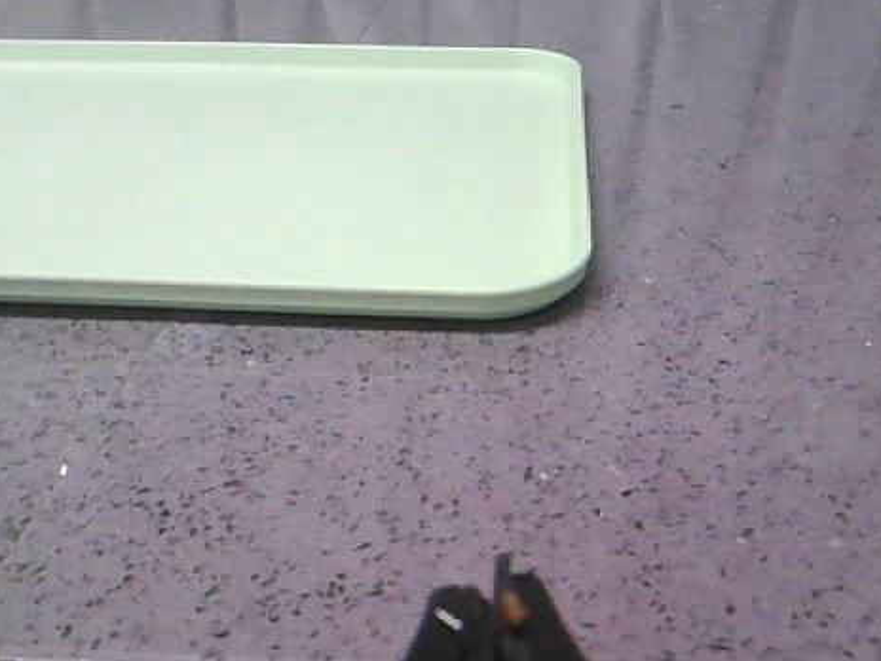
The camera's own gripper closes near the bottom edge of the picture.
### Is the light-green tray near column 234, row 177 to the gripper's left or to its right?
Left

### What's the distance to the light-green tray near column 234, row 177 from the camera position?
36.9 cm

